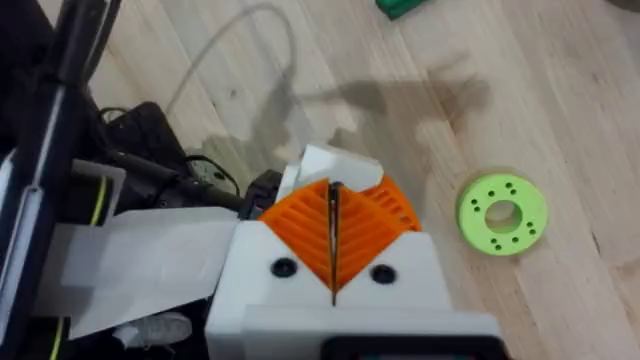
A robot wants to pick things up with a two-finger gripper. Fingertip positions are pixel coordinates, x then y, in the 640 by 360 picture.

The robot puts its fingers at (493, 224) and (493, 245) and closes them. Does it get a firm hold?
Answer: No

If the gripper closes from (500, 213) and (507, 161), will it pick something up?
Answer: Yes

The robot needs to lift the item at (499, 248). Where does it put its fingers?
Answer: [[462, 246], [497, 210]]

